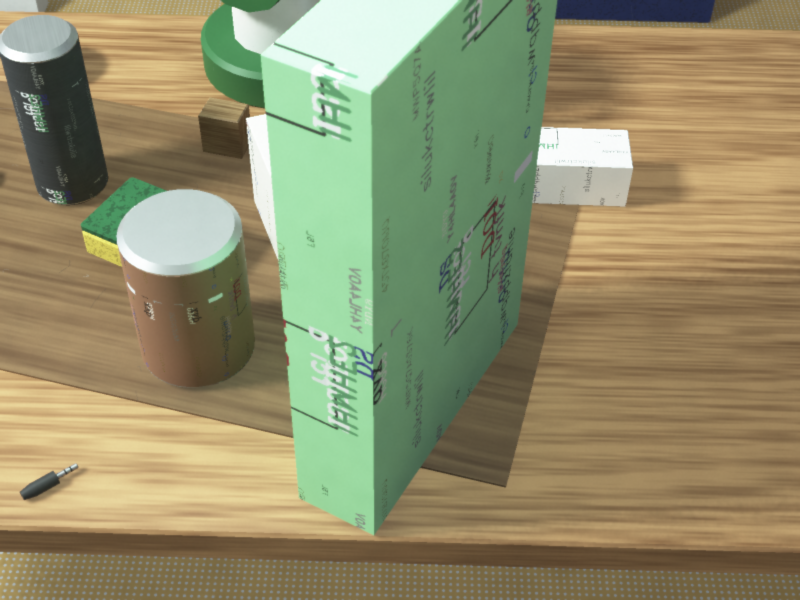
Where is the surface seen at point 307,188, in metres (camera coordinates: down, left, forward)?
(-0.049, 0.040, 0.526)

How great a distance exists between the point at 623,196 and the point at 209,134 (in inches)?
12.39

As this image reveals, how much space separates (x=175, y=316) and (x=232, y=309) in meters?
0.04

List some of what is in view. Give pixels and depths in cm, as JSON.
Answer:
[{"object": "box", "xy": [398, 224], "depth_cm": 54.7}]

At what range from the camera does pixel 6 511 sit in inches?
27.90

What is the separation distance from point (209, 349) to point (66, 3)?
1628 millimetres

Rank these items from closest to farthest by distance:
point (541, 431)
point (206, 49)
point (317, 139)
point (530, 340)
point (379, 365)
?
point (317, 139), point (379, 365), point (541, 431), point (530, 340), point (206, 49)

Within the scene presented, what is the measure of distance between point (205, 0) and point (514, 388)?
1608 mm

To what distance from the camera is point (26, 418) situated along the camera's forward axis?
2.480 ft

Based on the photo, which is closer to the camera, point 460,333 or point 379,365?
point 379,365

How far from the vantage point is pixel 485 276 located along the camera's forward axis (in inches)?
27.64

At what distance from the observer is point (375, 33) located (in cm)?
49.6

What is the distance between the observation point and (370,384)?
599 mm

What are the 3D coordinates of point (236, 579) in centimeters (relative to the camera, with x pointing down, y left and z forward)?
(32.0, 18.7, 138.3)

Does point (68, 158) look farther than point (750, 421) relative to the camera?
Yes

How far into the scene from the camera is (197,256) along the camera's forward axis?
698 millimetres

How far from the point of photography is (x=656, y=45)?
1.04 m

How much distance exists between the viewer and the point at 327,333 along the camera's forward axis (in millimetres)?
589
